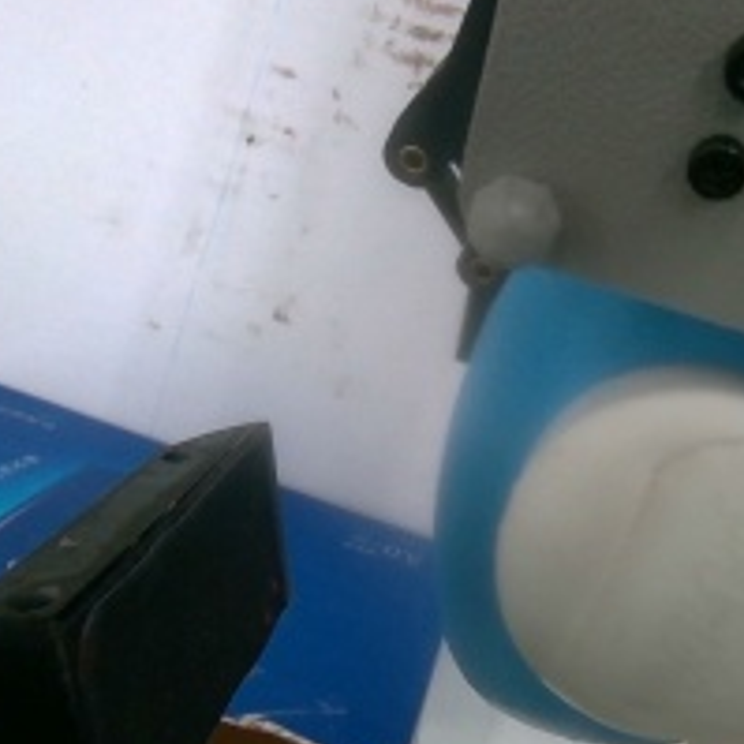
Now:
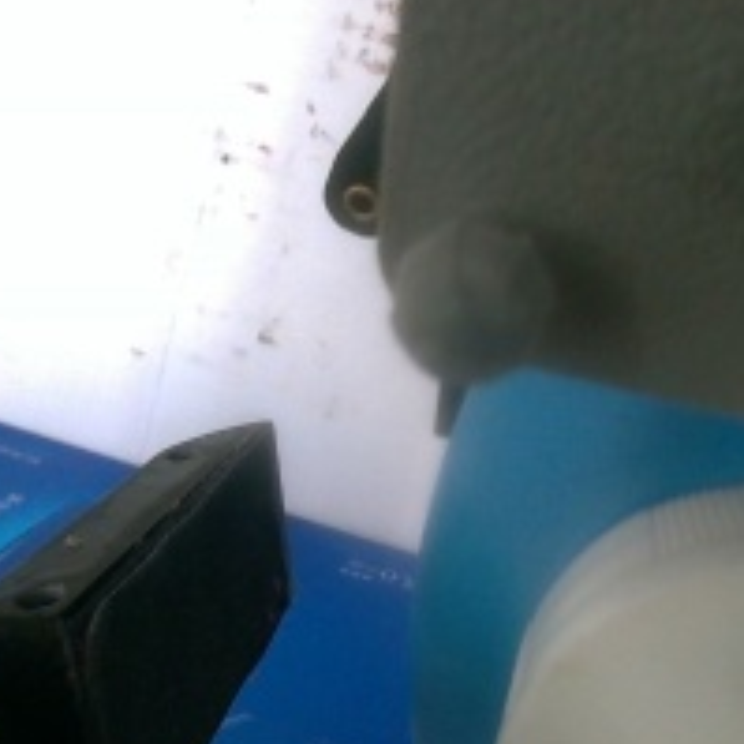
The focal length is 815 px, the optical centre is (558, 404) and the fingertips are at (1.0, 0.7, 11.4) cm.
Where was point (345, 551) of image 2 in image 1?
[349, 527]
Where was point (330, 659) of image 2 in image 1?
[337, 624]
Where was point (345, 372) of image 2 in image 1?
[356, 352]
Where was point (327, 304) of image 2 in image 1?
[342, 286]
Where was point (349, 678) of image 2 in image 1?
[355, 642]
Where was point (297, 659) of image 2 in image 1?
[305, 622]
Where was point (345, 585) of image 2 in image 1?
[350, 558]
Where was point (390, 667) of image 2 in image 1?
[395, 634]
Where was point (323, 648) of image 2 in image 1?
[330, 614]
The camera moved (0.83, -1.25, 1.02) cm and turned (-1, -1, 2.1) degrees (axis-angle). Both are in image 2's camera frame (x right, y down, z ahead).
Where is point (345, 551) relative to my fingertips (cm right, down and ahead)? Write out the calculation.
Match in image 1: (349, 527)
Lens distortion: small
With the camera's turn undone = (349, 527) rotated by (1, 1, -2.1) degrees = (369, 519)
Parallax in y = 519 − 551 = -32 px
Pixels from centre = 519 − 404 = 115 px
Depth = (focal length × move down − pixels from centre × move ahead) / parallax = (815 × (-1.25) − 115 × 1.02) / (-32) = (-1018.75 − 117.3) / (-32) = -1136.05 / (-32) = 35.5 cm
Right of the camera = (x − centre x) × depth / focal length = (345 − 558) × 35.5 / 815 = -9.3 cm
Down from the camera = (y − centre y) × depth / focal length = (551 − 404) × 35.5 / 815 = 6.4 cm
Offset = (right, down, depth) − fingertips = (-9.3, 6.4, 35.5) − (1.0, 0.7, 11.4) = (-10.3, 5.7, 24.1) cm
Is that point where the fingertips would close? no
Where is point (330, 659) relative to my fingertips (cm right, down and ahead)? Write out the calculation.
Match in image 1: (337, 624)
Lens distortion: small
With the camera's turn undone = (337, 624) rotated by (1, 1, -2.1) degrees = (361, 615)
Parallax in y = 615 − 659 = -44 px
Pixels from centre = 615 − 404 = 211 px
Depth = (focal length × move down − pixels from centre × move ahead) / parallax = (815 × (-1.25) − 211 × 1.02) / (-44) = (-1018.75 − 215.22) / (-44) = -1233.97 / (-44) = 28.0 cm
Right of the camera = (x − centre x) × depth / focal length = (330 − 558) × 28.0 / 815 = -7.8 cm
Down from the camera = (y − centre y) × depth / focal length = (659 − 404) × 28.0 / 815 = 8.8 cm
Offset = (right, down, depth) − fingertips = (-7.8, 8.8, 28.0) − (1.0, 0.7, 11.4) = (-8.8, 8.1, 16.6) cm
Is that point where the fingertips would close? no
